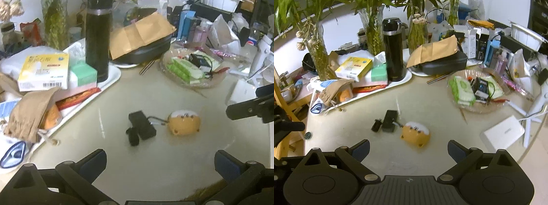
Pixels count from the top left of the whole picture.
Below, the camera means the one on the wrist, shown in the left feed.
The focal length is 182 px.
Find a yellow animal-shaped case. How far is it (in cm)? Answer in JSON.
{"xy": [184, 122], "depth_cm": 36.0}
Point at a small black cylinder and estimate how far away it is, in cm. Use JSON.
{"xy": [133, 136], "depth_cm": 34.2}
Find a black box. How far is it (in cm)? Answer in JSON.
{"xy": [142, 124], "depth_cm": 37.0}
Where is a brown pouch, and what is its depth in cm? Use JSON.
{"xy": [29, 110], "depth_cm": 26.2}
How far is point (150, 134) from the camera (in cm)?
35.9
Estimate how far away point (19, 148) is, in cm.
22.6
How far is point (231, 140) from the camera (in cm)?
39.3
